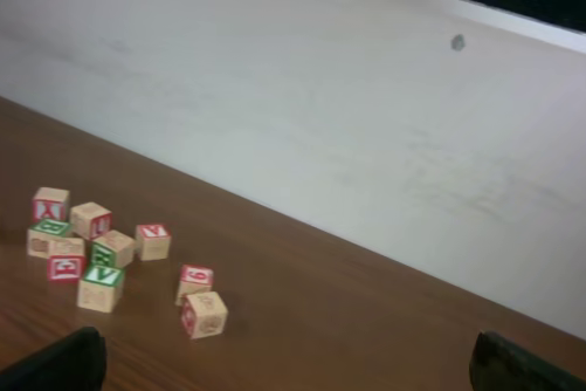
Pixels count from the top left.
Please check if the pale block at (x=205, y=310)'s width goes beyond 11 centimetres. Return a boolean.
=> False
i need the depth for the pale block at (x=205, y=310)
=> 34.8 centimetres.
